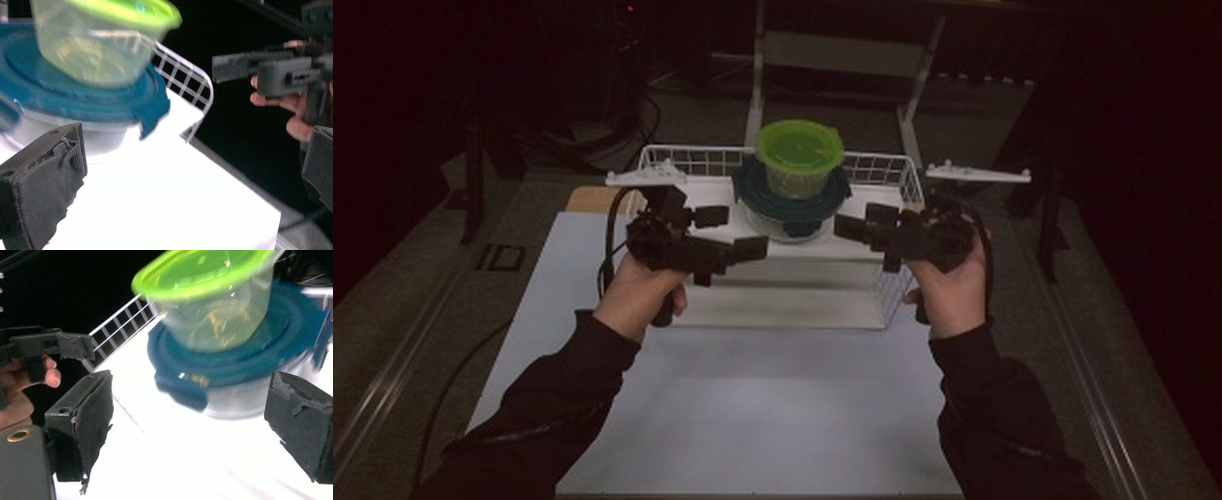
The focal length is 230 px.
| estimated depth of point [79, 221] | 13.4 inches. |
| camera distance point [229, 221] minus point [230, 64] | 9.2 inches. |
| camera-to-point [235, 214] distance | 19.0 inches. |
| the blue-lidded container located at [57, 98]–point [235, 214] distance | 17.7 inches. |
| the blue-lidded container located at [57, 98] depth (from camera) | 6.0 inches. |
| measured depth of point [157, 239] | 14.9 inches. |
